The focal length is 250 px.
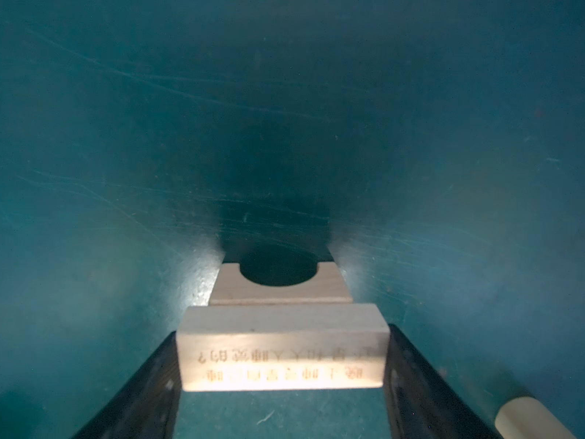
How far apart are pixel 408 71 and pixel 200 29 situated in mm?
89

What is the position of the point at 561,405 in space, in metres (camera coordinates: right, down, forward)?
(0.166, 0.108, 0.177)

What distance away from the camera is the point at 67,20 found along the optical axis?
87 mm

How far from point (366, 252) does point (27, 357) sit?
0.198 meters

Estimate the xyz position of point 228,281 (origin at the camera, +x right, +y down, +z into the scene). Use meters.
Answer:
(-0.029, 0.025, 0.109)

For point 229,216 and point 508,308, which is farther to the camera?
point 508,308

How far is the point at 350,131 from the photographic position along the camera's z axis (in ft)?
0.367

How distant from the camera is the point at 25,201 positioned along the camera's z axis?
107 millimetres

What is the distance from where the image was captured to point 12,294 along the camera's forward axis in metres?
0.121

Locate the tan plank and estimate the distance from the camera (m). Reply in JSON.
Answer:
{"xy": [280, 348], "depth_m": 0.081}

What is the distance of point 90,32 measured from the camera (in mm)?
89

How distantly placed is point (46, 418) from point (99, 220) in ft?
0.433

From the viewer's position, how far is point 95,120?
0.326 ft

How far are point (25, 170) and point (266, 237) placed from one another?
0.116 metres

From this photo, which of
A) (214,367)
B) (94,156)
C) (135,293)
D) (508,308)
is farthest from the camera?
(508,308)

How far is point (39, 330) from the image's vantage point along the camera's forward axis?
0.423ft

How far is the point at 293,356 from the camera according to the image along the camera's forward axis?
3.25 inches

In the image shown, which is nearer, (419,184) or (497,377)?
(419,184)
